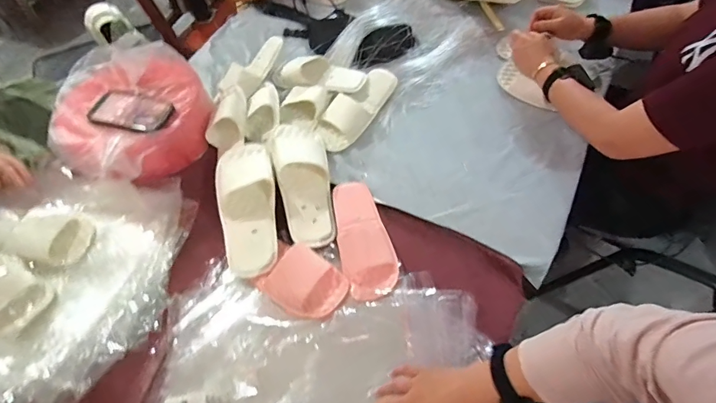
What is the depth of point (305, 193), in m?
0.792
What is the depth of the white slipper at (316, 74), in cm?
94.1
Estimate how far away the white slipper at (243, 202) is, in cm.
77.9
